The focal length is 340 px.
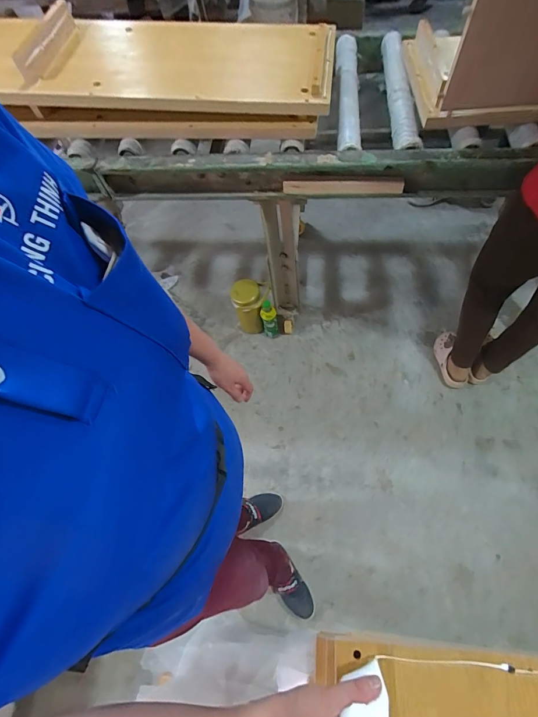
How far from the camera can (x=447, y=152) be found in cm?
85.9

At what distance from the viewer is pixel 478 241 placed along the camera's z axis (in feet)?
5.342

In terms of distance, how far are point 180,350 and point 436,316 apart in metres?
1.462

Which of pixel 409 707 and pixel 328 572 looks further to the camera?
pixel 328 572

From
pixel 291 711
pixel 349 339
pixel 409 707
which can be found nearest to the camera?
pixel 291 711

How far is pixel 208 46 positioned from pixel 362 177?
1.707ft

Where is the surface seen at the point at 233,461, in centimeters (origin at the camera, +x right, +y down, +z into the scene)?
(-4.3, 13.0, 41.2)

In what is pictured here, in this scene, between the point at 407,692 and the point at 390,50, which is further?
the point at 390,50

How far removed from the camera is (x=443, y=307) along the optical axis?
1483 mm

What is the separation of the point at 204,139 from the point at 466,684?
3.889 ft

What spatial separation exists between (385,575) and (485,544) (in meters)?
0.355

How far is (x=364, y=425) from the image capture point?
127.6cm

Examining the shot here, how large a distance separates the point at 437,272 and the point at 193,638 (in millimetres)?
1721

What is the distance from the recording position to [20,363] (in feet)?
0.560

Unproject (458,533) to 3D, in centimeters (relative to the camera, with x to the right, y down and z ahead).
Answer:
(64.5, 59.6, 106.7)

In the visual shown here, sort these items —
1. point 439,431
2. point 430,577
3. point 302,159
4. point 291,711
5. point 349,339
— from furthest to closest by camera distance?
1. point 349,339
2. point 439,431
3. point 430,577
4. point 302,159
5. point 291,711

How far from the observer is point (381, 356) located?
55.43 inches

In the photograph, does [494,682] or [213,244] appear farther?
[213,244]

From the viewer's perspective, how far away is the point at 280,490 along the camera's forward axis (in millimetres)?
1203

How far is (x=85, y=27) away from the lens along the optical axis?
3.178ft

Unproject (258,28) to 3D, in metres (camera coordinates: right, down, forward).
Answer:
(-0.021, -0.830, 0.922)

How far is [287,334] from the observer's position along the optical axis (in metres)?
1.500

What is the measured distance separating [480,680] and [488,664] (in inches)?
0.76
